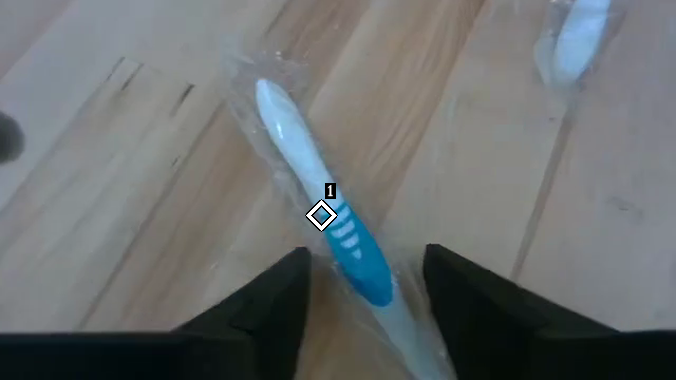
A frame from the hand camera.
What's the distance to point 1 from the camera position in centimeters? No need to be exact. Roughly 11 cm
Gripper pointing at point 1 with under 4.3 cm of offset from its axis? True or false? True
